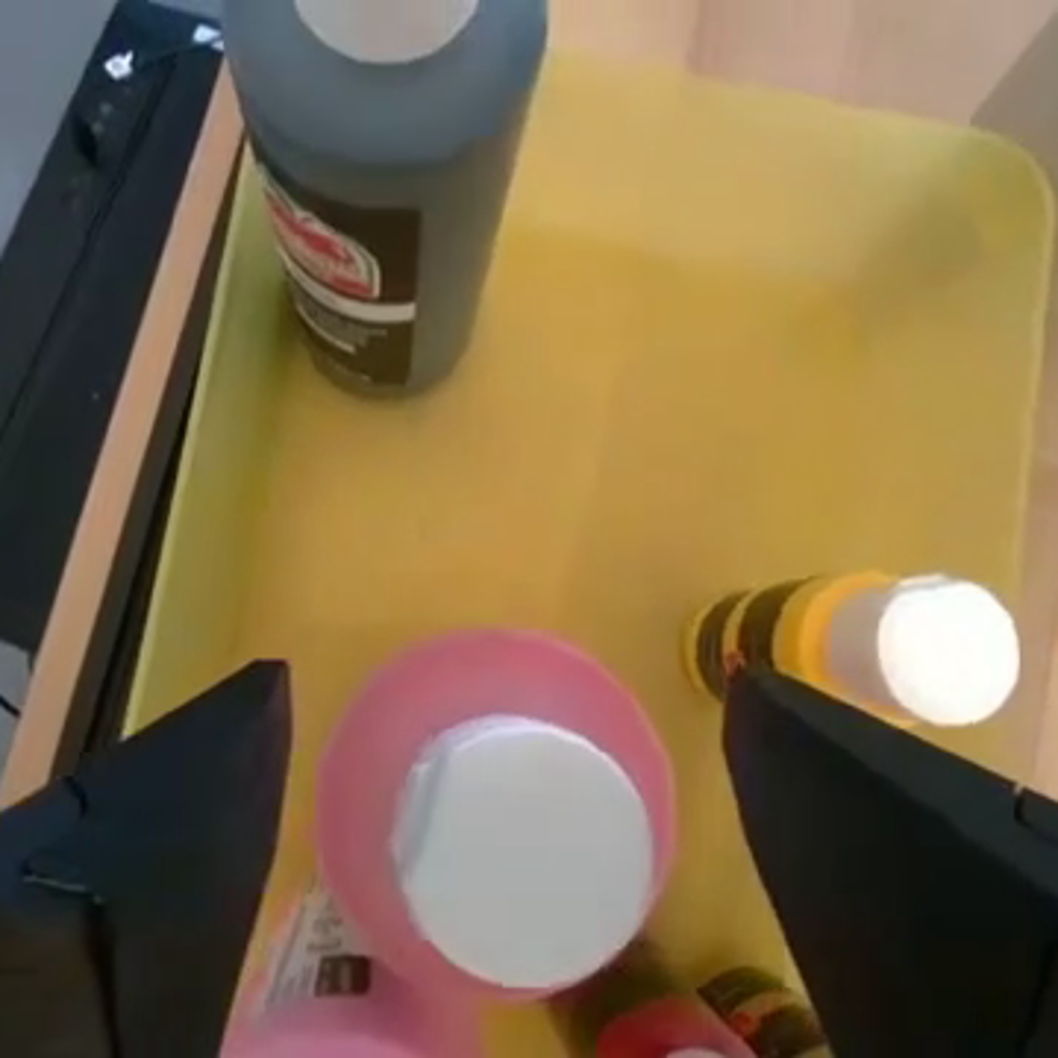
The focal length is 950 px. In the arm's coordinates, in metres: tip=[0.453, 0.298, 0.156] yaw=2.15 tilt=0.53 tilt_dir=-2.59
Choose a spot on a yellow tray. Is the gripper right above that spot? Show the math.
Yellow tray: at (733, 386)
Going straight down, the gripper lands at: (505, 704)
Offset right in the picture: about 0.084 m
Offset up in the picture: about 0.091 m
Picture right, in the arm's axes = (cos(yaw), sin(yaw)) = (cos(2.15), sin(2.15)) = (-0.547, 0.837)
Picture up, in the arm's axes = (-sin(yaw), cos(yaw)) = (-0.837, -0.547)
Move = offset right * picture right + offset up * picture up = 0.084 * (-0.547, 0.837) + 0.091 * (-0.837, -0.547) = (-0.122, 0.021) m
Target = tip + move = (0.453, 0.298) + (-0.122, 0.021) = (0.331, 0.319) m
Length of the move = sqrt((-0.122)^2 + 0.021^2) = 0.124 m
Lined up (within 0.02 m)? 0.124 >= 0.02, so no
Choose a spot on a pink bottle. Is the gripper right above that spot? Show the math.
Pink bottle: at (483, 839)
Going straight down, the gripper lands at: (505, 704)
Offset right in the picture: about -0.003 m
Offset up in the picture: about -0.014 m
Picture right, in the arm's axes = (cos(yaw), sin(yaw)) = (cos(2.15), sin(2.15)) = (-0.547, 0.837)
Picture up, in the arm's axes = (-sin(yaw), cos(yaw)) = (-0.837, -0.547)
Move = offset right * picture right + offset up * picture up = -0.003 * (-0.547, 0.837) + (-0.014) * (-0.837, -0.547) = (0.013, 0.005) m
Target = tip + move = (0.453, 0.298) + (0.013, 0.005) = (0.466, 0.303) m
Length of the move = sqrt(0.013^2 + 0.005^2) = 0.014 m
Lined up (within 0.02 m)? 0.014 < 0.02, so yes
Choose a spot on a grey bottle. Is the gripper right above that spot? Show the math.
Grey bottle: at (383, 160)
Going straight down, the gripper lands at: (505, 704)
Offset right in the picture: about -0.015 m
Offset up in the picture: about 0.080 m
Picture right, in the arm's axes = (cos(yaw), sin(yaw)) = (cos(2.15), sin(2.15)) = (-0.547, 0.837)
Picture up, in the arm's axes = (-sin(yaw), cos(yaw)) = (-0.837, -0.547)
Move = offset right * picture right + offset up * picture up = -0.015 * (-0.547, 0.837) + 0.080 * (-0.837, -0.547) = (-0.059, -0.056) m
Target = tip + move = (0.453, 0.298) + (-0.059, -0.056) = (0.394, 0.242) m
Length of the move = sqrt((-0.059)^2 + (-0.056)^2) = 0.081 m
Lined up (within 0.02 m)? 0.081 >= 0.02, so no
